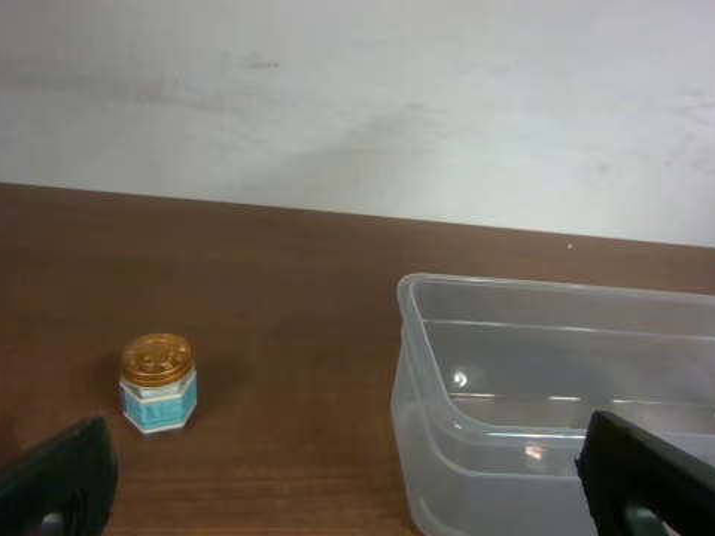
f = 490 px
Between the point at (x=443, y=462) and the point at (x=630, y=241), the greater distance from the camera belongs to the point at (x=630, y=241).
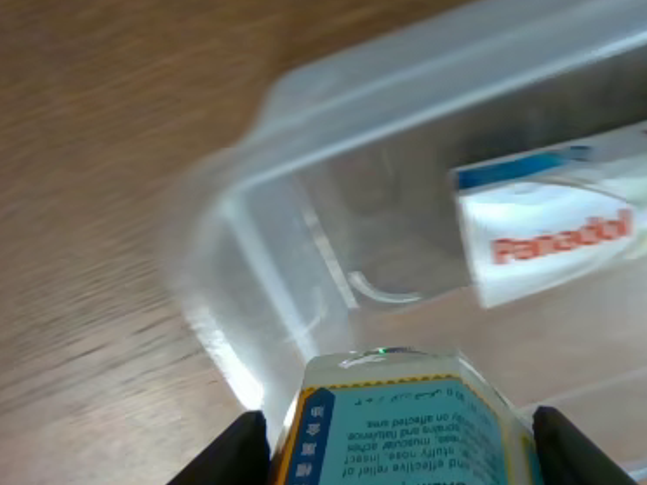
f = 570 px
Between the point at (x=100, y=98) and the point at (x=470, y=360), the greater distance from the camera belongs to the point at (x=470, y=360).
